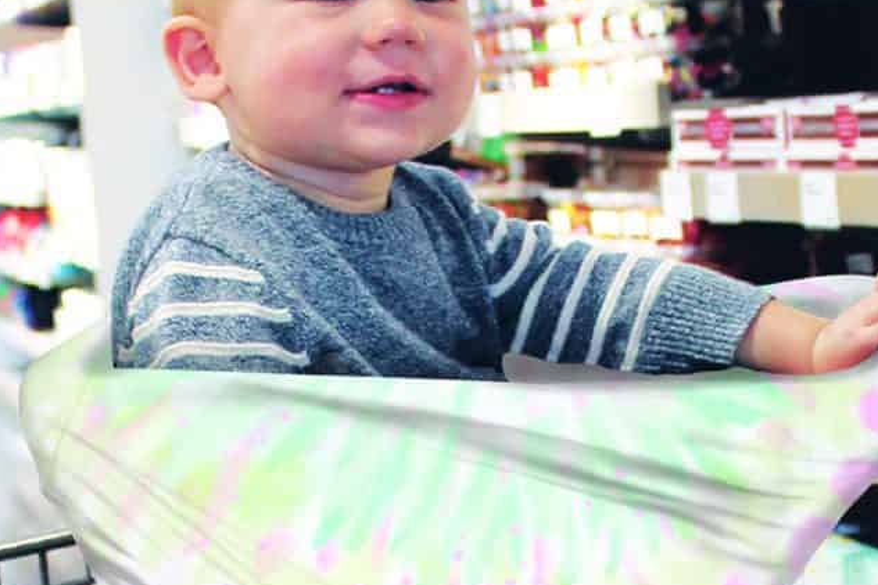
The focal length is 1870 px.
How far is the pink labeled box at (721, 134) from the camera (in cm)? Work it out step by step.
Endpoints: (671, 134), (784, 134)
Physical size ≈ 17.4 cm
Size in pixels = 784 - 671 = 113 px
Distance from the camera = focal length · physical size / size in pixels = 1870 · 17.4 / 113 = 287.9 cm
